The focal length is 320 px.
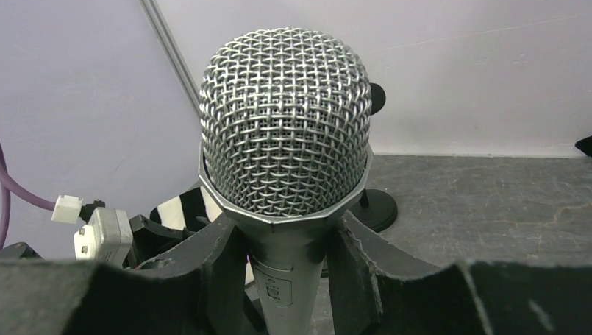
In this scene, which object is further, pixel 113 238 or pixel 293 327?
pixel 113 238

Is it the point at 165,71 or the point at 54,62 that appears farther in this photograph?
the point at 165,71

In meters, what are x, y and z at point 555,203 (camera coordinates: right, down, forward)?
(0.404, 0.056, 0.496)

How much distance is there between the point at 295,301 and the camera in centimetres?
13.2

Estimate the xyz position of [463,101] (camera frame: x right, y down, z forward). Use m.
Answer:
(0.333, -0.131, 0.632)

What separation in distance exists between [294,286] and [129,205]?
856mm

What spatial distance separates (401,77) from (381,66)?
0.05 metres

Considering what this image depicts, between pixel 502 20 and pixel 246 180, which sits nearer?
pixel 246 180

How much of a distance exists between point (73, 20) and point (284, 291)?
34.48 inches

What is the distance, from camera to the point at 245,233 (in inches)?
4.08

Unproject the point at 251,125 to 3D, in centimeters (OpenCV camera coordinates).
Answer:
(-1.0, -1.0, 7.4)

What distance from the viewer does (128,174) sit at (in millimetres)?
843

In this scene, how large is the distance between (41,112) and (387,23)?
29.64 inches

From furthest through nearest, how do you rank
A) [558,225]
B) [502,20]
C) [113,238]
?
[502,20] → [558,225] → [113,238]

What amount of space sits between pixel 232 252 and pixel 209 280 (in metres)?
0.03

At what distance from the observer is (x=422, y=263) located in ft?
0.25

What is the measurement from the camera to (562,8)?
48.8 centimetres

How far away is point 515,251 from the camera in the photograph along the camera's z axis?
451 mm

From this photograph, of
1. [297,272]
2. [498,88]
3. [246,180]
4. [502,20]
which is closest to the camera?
[246,180]

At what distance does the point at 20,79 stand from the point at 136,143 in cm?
27.7

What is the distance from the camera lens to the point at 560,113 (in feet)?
1.86

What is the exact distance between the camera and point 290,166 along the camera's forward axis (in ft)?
0.25

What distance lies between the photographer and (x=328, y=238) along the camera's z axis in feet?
0.37
